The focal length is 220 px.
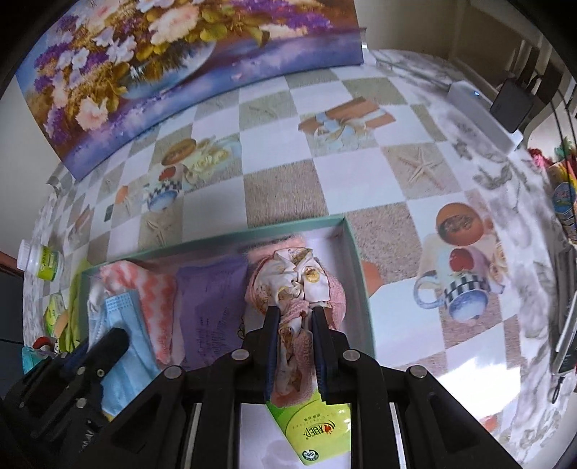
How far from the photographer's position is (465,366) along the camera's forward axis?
0.385ft

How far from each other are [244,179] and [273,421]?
0.206 m

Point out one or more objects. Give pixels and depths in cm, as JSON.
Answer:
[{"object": "mask", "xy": [119, 325], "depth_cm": 11.8}, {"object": "purple cloth", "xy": [209, 299], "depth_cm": 14.9}, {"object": "green packet", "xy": [314, 422], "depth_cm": 10.6}, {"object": "pink cloth", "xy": [155, 292], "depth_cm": 15.2}]

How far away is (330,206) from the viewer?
0.563 ft

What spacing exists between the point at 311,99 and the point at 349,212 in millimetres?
153

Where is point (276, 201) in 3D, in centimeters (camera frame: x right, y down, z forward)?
(-1.3, -4.4, 18.1)

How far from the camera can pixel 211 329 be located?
14.5 centimetres

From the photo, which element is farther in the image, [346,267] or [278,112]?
[278,112]

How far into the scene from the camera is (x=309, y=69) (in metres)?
0.233

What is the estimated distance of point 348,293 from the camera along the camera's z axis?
5.85 inches

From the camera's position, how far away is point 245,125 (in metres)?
0.214

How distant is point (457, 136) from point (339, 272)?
0.694 ft

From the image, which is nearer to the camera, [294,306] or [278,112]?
[294,306]

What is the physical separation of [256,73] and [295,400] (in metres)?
0.359

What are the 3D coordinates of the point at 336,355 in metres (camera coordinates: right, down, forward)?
(0.018, 0.042, 0.083)

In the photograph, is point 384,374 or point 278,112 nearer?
point 384,374

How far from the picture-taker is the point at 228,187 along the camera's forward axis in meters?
0.194

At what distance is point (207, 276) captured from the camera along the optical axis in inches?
6.10
